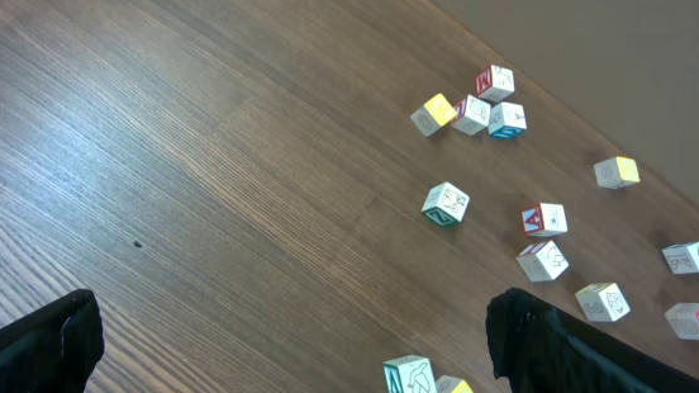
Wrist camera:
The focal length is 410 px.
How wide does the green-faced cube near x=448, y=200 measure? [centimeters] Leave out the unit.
3.9
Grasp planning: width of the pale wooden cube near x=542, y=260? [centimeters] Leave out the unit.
4.0
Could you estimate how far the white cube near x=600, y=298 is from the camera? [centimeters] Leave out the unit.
41.7
